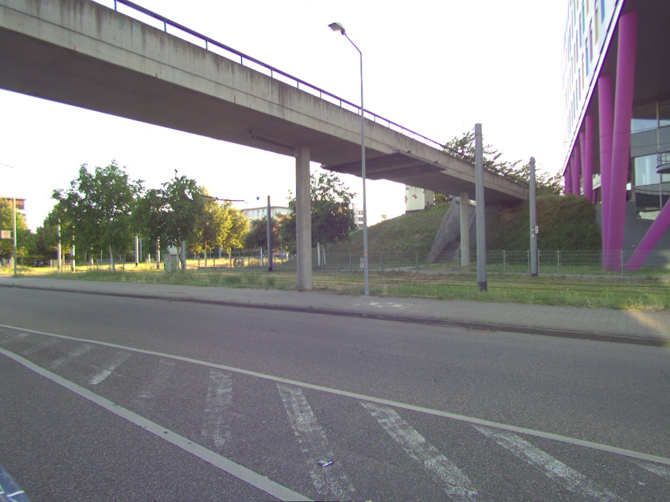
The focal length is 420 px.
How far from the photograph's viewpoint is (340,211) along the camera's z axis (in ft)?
114

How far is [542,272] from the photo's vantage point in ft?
80.8

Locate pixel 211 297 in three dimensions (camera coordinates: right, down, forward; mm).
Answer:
(-4509, 1652, 14998)

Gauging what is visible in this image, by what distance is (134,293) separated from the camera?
16.9 metres

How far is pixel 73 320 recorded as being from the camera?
387 inches

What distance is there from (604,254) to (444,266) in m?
9.84

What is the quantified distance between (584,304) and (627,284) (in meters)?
10.3

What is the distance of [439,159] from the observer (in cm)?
2436

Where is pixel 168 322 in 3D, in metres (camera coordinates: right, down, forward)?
(-3.91, 1.63, 9.61)

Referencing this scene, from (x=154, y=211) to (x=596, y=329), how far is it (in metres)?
22.2

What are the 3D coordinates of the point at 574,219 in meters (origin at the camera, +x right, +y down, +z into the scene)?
(18.86, -2.40, 34.07)

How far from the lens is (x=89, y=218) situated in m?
26.7

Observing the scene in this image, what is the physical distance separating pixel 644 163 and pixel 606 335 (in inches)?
1374

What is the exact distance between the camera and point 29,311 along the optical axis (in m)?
11.5

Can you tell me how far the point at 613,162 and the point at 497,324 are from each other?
18.6 metres

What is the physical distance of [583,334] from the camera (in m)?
8.09

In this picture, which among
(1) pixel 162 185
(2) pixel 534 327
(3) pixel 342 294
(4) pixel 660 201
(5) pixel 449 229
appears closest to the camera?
(2) pixel 534 327

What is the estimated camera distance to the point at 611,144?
26.4 metres

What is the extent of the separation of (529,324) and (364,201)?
698 centimetres

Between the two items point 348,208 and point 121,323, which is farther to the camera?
point 348,208

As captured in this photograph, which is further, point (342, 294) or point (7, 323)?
point (342, 294)

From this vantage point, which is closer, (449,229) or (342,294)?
(342,294)

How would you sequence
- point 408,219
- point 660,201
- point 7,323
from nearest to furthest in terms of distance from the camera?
point 7,323
point 660,201
point 408,219
